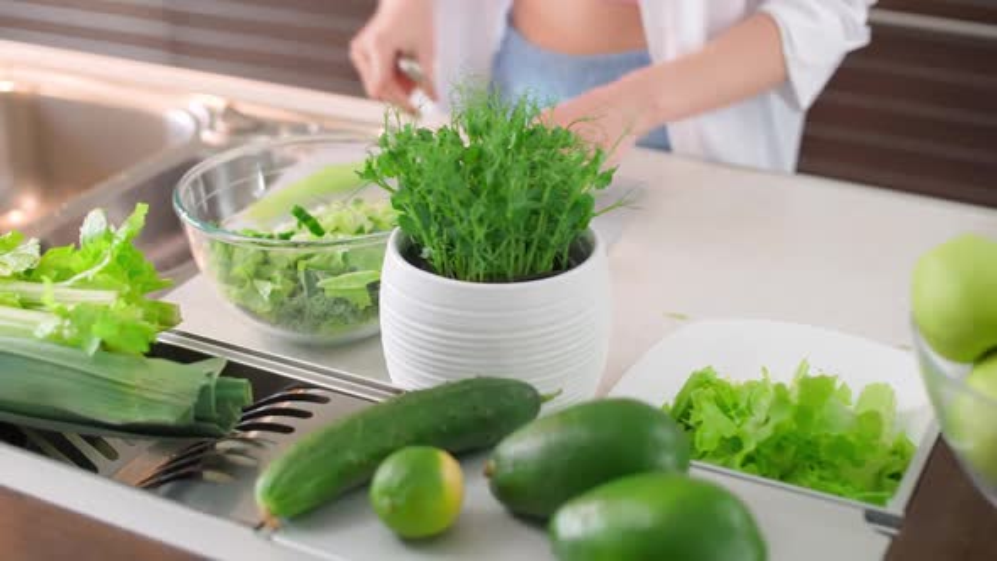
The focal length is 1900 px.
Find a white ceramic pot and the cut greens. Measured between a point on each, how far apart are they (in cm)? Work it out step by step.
White ceramic pot: at (497, 325), depth ≈ 118.7 cm
Cut greens: at (798, 431), depth ≈ 120.9 cm
Offset across the image ≈ 20.3 cm
Depth offset = 120.9 - 118.7 = 2.2 cm
Distance = sqrt(offset across the image^2 + depth offset^2) = sqrt(20.3^2 + 2.2^2) = 20.4 cm
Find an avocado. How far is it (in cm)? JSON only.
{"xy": [583, 453], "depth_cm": 107.3}
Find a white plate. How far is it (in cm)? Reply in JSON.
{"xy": [783, 360], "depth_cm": 137.1}
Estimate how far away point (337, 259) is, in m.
1.343
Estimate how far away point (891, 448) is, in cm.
122.8
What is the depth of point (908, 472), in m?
1.197
